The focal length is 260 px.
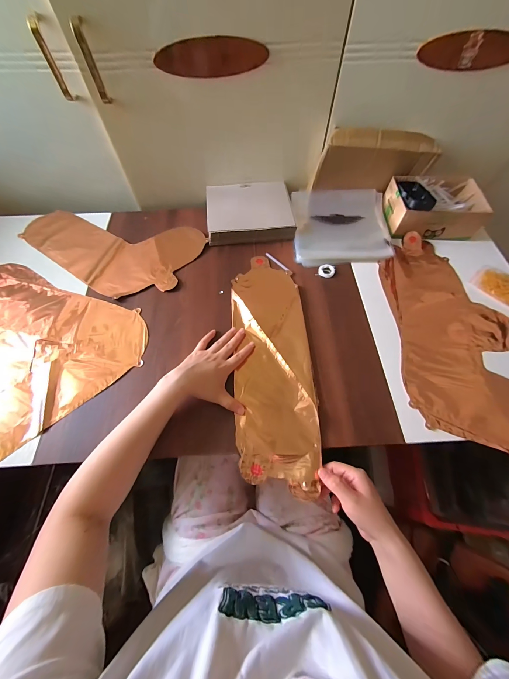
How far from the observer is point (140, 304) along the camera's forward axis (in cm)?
51.2

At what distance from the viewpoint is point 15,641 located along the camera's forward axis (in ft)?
0.637

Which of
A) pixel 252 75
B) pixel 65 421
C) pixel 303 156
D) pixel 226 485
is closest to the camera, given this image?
pixel 65 421

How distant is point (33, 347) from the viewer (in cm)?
47.2

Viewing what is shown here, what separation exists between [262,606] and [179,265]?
0.551m

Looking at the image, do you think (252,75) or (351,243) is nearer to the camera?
(351,243)

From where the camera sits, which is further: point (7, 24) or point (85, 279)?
point (7, 24)

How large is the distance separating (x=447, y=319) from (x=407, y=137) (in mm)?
381

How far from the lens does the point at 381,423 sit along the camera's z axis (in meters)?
0.402

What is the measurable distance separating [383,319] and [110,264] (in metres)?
0.581

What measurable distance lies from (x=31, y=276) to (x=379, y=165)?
78.4 centimetres

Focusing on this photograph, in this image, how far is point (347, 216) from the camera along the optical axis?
60.5cm

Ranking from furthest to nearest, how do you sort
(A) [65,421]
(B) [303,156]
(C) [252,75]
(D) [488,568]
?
(B) [303,156], (C) [252,75], (D) [488,568], (A) [65,421]

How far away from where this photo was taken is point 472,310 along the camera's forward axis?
0.501 m

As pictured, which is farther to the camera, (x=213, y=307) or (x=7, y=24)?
(x=7, y=24)

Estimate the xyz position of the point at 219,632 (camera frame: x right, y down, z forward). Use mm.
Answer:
(-30, 255, 224)

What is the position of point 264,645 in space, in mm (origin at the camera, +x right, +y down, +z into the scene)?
(8, 260, 218)

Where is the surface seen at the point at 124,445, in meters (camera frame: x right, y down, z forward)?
(-0.169, 0.138, 0.333)

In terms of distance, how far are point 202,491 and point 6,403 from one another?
17.61 inches

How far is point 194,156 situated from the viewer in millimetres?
739

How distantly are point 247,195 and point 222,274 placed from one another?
0.222 meters

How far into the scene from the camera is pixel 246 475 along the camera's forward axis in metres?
0.369

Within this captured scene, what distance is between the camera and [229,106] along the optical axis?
0.709 m
